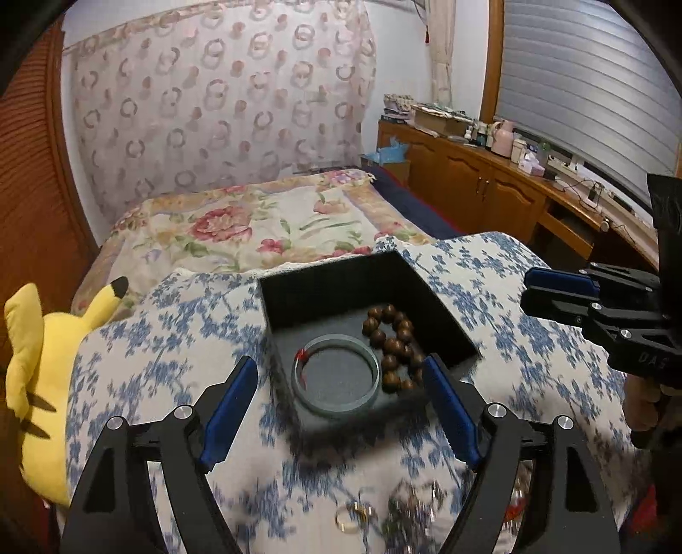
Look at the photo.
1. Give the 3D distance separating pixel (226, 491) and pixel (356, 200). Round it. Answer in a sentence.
A straight line from pixel (226, 491) to pixel (356, 200) would be 111 centimeters long.
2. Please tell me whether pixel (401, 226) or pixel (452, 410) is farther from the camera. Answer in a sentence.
Looking at pixel (401, 226) and pixel (452, 410), the one further back is pixel (401, 226).
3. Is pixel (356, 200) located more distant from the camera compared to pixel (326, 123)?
no
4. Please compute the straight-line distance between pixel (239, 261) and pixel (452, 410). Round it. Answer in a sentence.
The actual distance between pixel (239, 261) and pixel (452, 410) is close to 75 centimeters.
